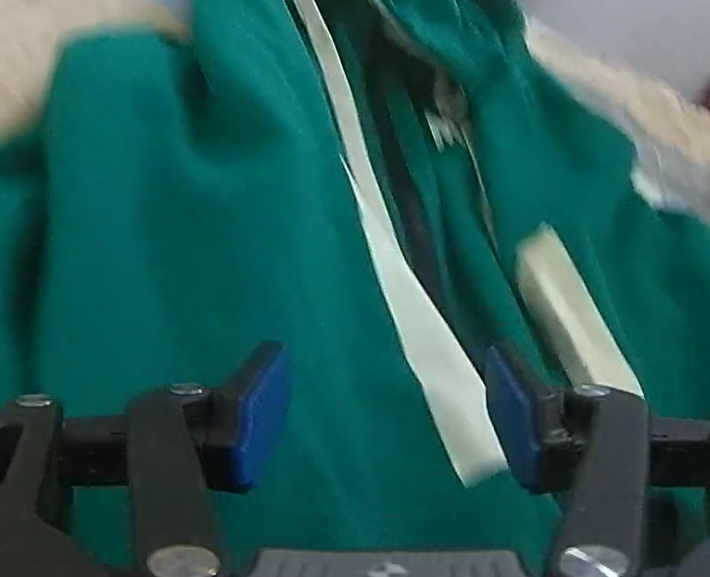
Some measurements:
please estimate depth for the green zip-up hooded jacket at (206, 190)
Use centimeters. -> 26.0 cm
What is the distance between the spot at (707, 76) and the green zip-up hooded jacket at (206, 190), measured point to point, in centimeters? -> 264.9 cm
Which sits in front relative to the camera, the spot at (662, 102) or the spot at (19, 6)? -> the spot at (19, 6)
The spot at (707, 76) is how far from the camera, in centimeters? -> 236.3 cm
